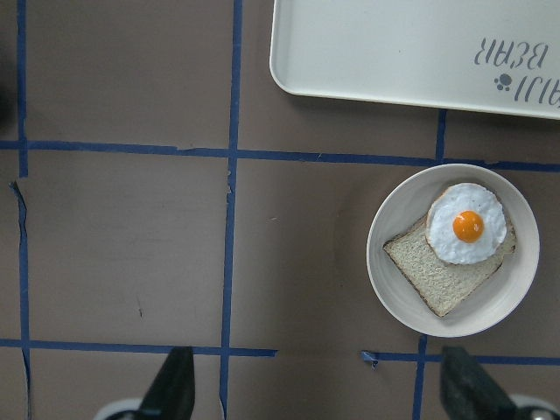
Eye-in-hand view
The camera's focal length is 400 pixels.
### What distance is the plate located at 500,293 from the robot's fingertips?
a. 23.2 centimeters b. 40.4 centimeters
b

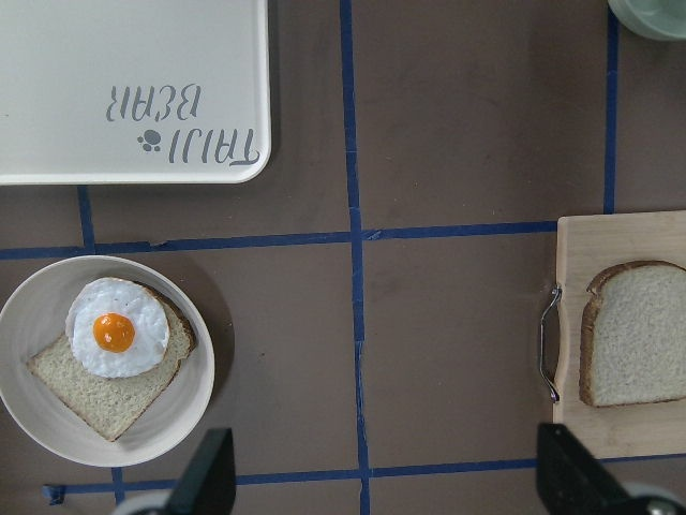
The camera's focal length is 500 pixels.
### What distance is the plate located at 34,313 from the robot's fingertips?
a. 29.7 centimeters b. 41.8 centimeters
b

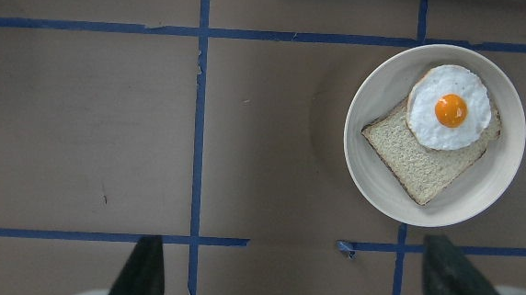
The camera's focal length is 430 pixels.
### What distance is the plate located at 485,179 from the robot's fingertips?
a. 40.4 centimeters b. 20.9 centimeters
a

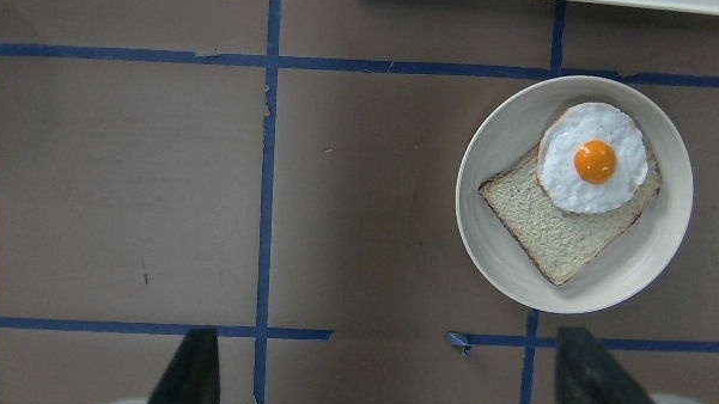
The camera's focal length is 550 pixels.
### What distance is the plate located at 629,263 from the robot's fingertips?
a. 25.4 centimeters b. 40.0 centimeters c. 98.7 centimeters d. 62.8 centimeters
b

